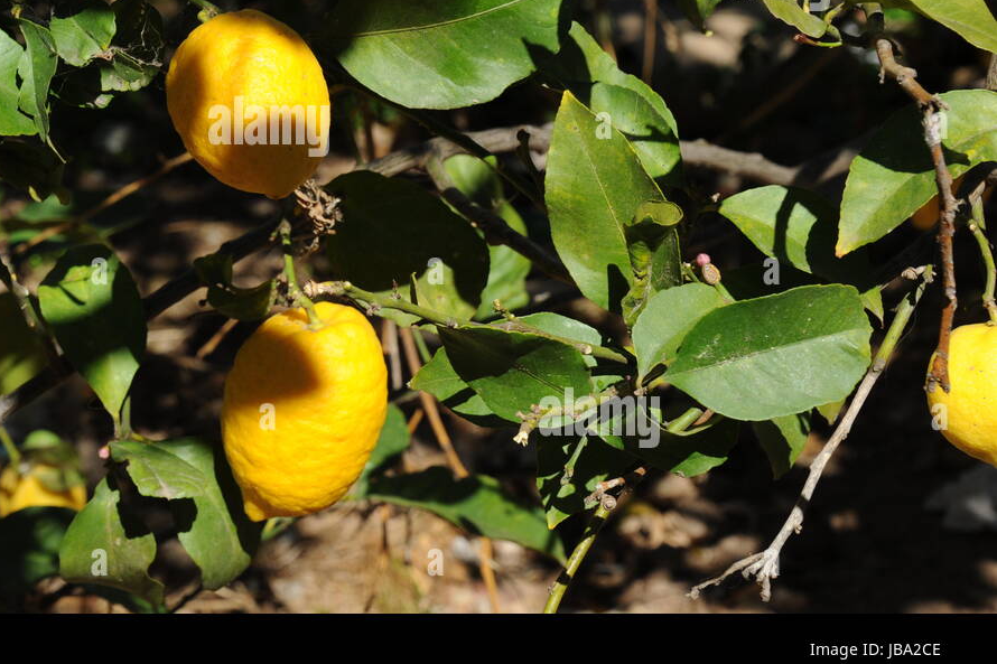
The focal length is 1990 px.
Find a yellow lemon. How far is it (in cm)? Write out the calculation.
Location: (304, 411)
Endpoints: (269, 515), (333, 302)
Span in the image = √((333 - 269)² + (515 - 302)²) = 222 px
Actual span ≈ 8.1 cm
Depth = focal length × actual span / span in the image = 1990 × 8.1 / 222 = 72.6 cm
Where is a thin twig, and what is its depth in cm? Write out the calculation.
Location: (797, 516)
Endpoints: (695, 598), (930, 270)
Span in the image = √((930 - 695)² + (598 - 270)²) = 403 px
Actual span ≈ 13.2 cm
Depth = focal length × actual span / span in the image = 1990 × 13.2 / 403 = 65.2 cm
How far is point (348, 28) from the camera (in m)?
0.720
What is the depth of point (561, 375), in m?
0.669
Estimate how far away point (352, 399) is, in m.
0.725
